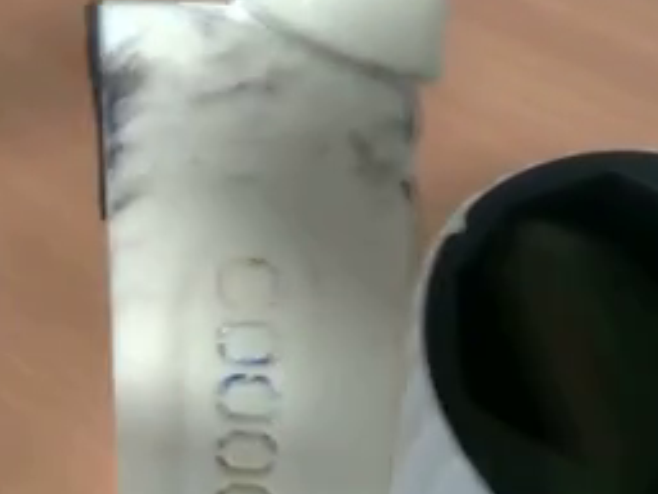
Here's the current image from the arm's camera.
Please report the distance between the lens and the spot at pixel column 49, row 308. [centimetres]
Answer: It's roughly 47.0 centimetres from the lens.
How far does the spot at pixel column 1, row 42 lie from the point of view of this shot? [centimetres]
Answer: Roughly 61.7 centimetres from the viewpoint.
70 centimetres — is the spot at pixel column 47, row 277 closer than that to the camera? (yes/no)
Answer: Yes.
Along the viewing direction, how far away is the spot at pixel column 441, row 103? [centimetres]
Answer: 61.0 centimetres or so.
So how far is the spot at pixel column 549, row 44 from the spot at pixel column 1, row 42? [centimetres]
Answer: I'd say 42.2 centimetres.
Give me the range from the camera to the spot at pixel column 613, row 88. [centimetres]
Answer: 64.8 centimetres.
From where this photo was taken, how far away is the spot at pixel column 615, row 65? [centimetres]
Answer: About 66.6 centimetres.
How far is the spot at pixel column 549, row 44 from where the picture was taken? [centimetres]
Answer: Depth: 67.5 centimetres.
